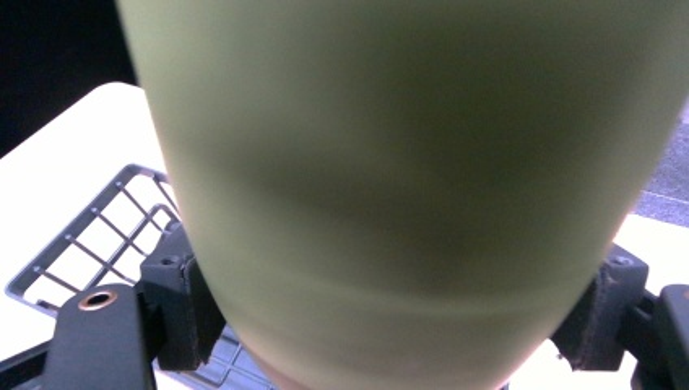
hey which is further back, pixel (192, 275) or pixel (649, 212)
pixel (649, 212)

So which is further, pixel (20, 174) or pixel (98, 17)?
pixel (98, 17)

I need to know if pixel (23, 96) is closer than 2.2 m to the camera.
yes

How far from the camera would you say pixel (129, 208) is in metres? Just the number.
0.335

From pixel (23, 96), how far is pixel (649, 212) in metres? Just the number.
1.773

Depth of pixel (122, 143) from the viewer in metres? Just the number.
0.389

